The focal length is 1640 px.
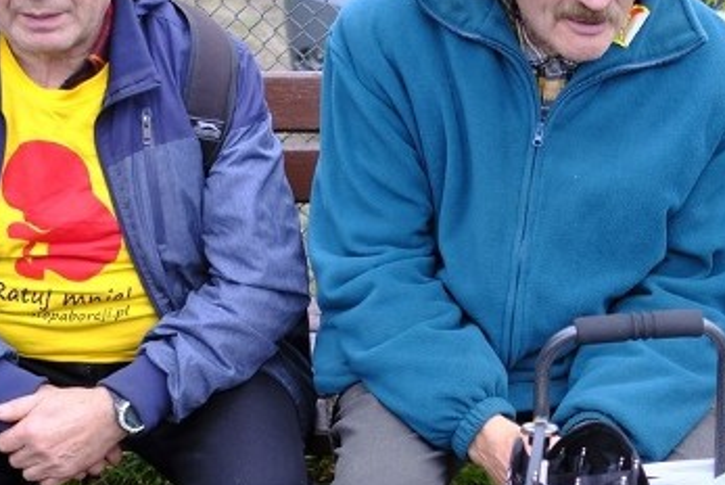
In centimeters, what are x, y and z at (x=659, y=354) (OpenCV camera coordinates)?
(48, 18, 263)

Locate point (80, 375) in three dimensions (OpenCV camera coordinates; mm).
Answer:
(-488, 232, 2908)

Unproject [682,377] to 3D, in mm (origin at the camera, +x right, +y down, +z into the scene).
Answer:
(517, 218, 2613)

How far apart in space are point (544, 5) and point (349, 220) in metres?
0.49

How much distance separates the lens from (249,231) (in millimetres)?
2802

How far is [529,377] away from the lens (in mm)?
2742

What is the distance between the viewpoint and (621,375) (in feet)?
8.54

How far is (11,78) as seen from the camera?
9.26ft

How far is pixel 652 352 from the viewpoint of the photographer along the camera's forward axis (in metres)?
2.63

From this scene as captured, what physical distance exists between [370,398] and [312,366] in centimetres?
28

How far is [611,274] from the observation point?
269 cm

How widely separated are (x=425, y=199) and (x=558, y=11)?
1.33 feet

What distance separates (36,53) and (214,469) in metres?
0.75

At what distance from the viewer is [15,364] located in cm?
278

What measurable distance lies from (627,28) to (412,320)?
1.94 ft

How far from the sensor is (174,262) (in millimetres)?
2816

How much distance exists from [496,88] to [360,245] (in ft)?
1.13

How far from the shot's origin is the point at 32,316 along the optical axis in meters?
2.86
